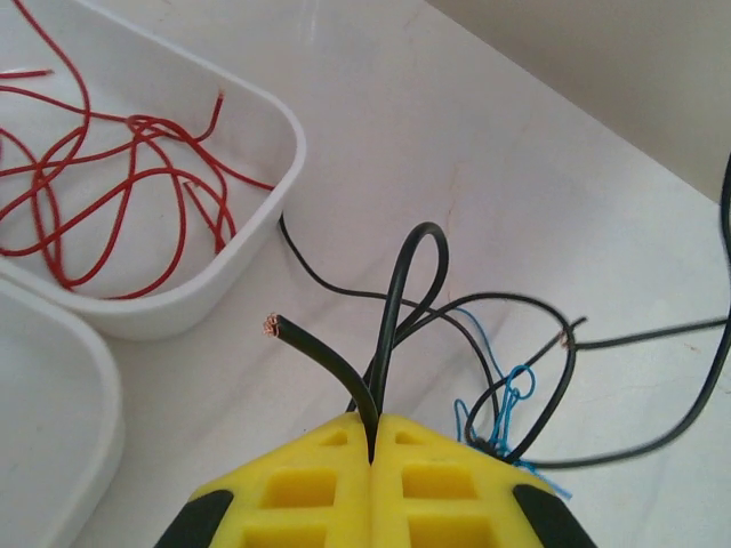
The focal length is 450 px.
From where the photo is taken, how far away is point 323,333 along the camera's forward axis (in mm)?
268

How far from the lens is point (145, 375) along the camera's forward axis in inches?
9.17

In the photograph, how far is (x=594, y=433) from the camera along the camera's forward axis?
0.274 metres

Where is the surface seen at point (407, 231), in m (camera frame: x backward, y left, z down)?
(-0.321, -0.029, -0.030)

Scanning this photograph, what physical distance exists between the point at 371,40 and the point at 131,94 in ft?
0.761

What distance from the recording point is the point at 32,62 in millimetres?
307

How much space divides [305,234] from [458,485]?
0.244 meters

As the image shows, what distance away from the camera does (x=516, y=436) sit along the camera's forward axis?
26.2cm

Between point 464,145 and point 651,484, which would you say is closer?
point 651,484

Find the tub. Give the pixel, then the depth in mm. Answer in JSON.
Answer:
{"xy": [290, 161], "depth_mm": 263}

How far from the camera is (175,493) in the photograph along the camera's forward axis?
8.25 inches

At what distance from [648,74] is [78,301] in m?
0.539

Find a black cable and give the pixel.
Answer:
(394,308)

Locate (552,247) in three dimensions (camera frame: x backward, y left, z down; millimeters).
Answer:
(-346, -144, -20)

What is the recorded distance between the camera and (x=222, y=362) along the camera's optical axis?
0.245 meters

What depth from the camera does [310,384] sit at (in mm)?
250

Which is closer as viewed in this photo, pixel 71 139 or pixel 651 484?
pixel 651 484

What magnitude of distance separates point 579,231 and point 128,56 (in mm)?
351

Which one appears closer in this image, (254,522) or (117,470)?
(254,522)
